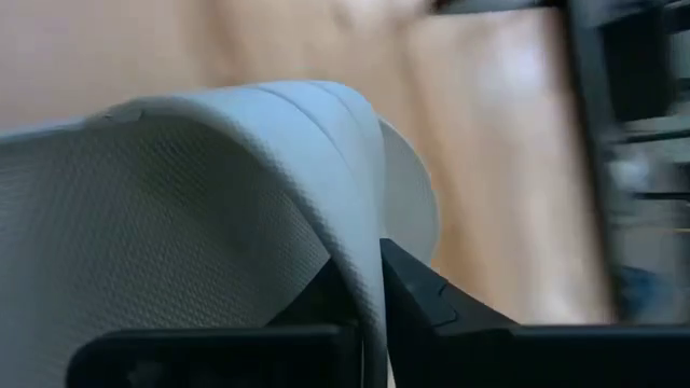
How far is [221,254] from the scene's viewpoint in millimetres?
113

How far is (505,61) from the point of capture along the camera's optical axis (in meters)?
0.28

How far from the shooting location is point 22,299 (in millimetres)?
95

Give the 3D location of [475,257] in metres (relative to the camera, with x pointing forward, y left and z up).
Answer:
(0.255, -0.097, -0.046)

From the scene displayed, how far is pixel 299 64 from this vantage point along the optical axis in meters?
0.16

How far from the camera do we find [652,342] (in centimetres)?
3.5

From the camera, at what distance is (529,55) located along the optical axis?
1.003 ft

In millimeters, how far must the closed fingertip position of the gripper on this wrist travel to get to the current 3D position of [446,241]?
139

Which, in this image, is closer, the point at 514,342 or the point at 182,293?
the point at 514,342

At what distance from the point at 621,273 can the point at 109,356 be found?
1.744 feet

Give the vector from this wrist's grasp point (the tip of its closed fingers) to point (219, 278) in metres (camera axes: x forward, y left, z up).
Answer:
(0.003, 0.050, -0.009)

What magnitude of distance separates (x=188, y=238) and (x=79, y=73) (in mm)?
64

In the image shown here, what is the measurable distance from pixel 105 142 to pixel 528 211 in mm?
303

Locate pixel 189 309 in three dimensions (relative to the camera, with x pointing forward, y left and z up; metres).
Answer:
(0.108, 0.048, -0.036)

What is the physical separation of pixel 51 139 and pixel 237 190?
0.169ft

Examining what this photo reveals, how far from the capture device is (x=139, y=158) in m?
0.10

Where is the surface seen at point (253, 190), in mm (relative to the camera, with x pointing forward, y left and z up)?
(110, 28, 1)

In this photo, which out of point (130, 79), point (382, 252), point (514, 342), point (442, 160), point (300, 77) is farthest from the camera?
point (442, 160)

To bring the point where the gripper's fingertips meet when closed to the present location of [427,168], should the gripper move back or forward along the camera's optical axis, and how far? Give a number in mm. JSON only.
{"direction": "forward", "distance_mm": 115}

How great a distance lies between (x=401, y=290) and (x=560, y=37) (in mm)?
376

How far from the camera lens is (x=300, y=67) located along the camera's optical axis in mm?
162

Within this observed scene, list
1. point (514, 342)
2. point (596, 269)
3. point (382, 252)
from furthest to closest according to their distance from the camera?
point (596, 269)
point (382, 252)
point (514, 342)

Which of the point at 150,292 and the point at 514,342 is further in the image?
the point at 150,292

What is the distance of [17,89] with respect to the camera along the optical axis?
10.2 centimetres

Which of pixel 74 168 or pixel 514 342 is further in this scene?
pixel 74 168

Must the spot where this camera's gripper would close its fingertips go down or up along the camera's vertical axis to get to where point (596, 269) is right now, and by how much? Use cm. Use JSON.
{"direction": "down", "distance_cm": 6.7}

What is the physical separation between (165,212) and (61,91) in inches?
1.98
